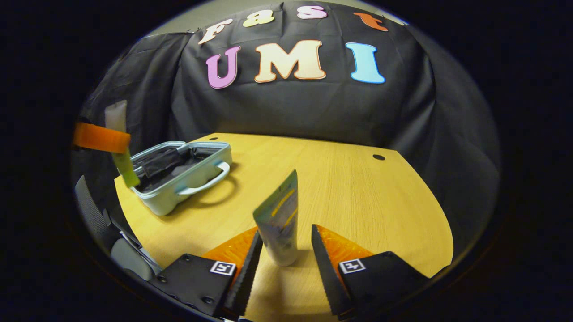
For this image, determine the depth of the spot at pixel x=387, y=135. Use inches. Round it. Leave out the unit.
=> 23
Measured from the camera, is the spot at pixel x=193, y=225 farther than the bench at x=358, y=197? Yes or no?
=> no
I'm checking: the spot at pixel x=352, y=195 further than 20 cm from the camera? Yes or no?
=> yes
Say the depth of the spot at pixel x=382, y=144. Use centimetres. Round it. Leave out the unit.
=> 62
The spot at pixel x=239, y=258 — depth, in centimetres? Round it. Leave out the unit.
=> 8
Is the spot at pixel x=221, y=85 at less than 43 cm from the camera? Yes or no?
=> no
